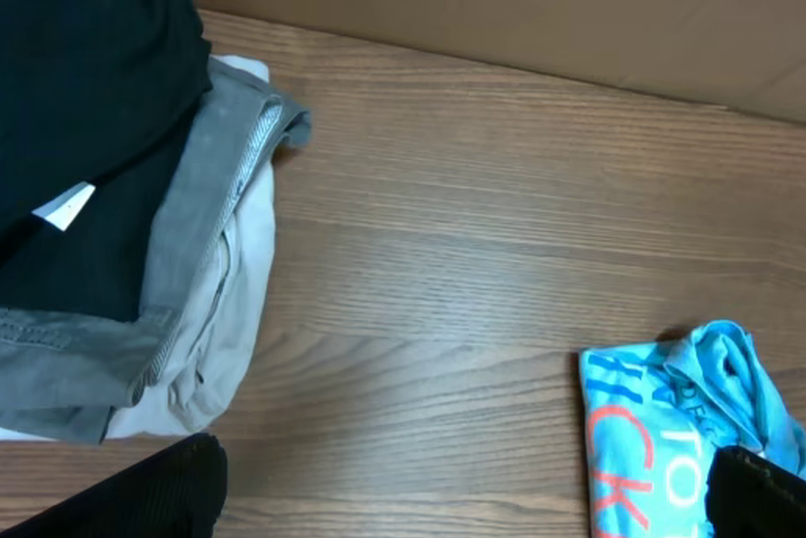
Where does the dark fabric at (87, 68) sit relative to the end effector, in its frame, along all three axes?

Estimate: 19.3 centimeters to the left, 5.8 centimeters up and 20.3 centimeters forward.

